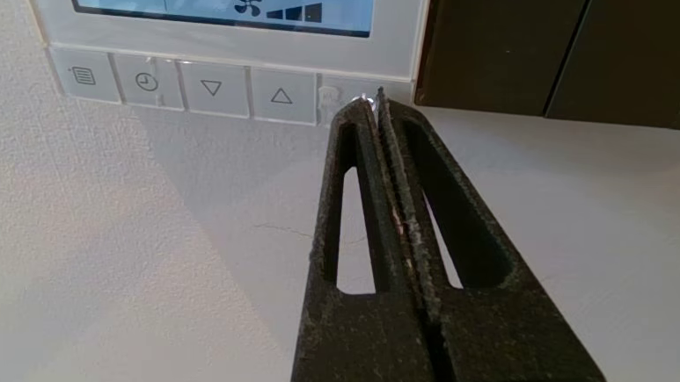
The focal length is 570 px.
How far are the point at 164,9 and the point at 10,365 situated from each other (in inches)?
10.75

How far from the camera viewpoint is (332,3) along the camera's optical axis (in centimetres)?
10.8

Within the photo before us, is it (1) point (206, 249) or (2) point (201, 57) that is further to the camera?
(1) point (206, 249)

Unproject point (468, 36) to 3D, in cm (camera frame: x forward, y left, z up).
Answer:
(11.5, -2.6, 3.2)

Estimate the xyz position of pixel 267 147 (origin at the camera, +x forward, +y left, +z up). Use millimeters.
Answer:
(175, 22, 14)

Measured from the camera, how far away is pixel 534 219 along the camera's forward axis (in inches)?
7.19

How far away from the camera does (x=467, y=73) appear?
12.1 cm

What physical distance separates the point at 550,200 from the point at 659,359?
108mm

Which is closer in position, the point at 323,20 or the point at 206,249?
the point at 323,20

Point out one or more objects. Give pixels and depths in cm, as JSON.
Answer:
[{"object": "buttons", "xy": [212, 87], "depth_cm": 12.7}]

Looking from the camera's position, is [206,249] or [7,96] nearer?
[7,96]

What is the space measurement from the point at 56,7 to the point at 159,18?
0.076ft

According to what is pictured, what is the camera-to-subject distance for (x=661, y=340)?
22.8 centimetres

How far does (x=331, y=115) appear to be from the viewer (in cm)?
12.8

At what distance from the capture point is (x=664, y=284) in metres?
0.20

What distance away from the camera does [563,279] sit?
20.2 centimetres

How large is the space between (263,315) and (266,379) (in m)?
0.05

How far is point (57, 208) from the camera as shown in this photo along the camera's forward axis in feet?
0.69
